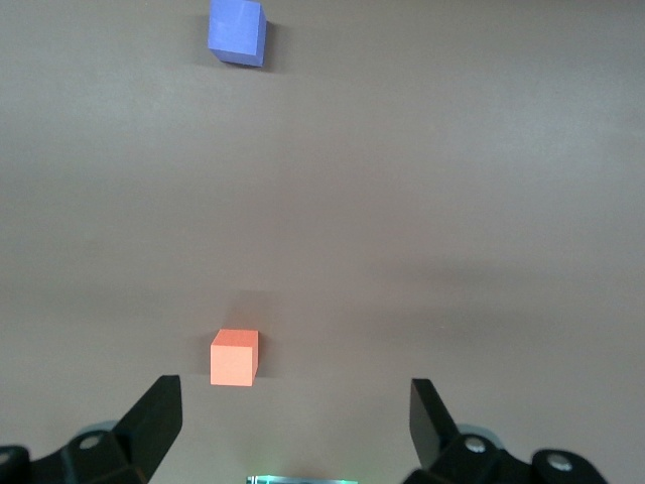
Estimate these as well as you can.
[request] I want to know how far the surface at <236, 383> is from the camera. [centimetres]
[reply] ~57.0 centimetres.
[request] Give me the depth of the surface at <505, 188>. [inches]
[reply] ~22.8 inches.
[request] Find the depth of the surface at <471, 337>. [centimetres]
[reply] ~62.6 centimetres.
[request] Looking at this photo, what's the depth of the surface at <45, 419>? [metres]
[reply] ~0.634 metres.
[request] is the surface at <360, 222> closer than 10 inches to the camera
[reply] No.
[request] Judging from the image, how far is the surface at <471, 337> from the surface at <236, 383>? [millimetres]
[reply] ~374 millimetres.
